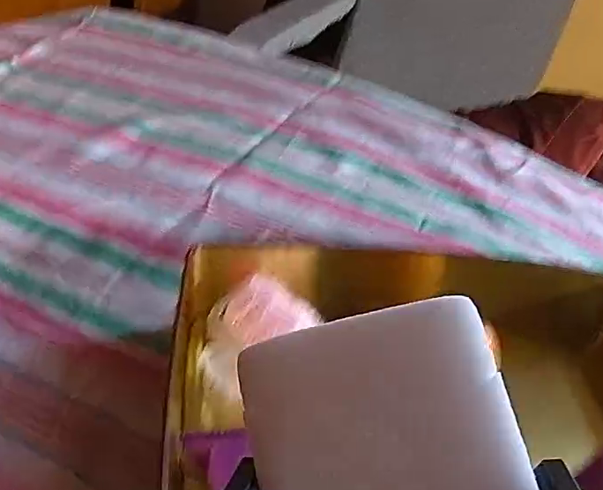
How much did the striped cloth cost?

Can't tell from the photo.

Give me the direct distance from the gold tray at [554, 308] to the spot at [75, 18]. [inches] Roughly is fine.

25 inches

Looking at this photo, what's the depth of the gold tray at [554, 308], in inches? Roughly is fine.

12 inches

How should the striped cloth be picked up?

Pinch a fold and lift gently.

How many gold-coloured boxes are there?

One.

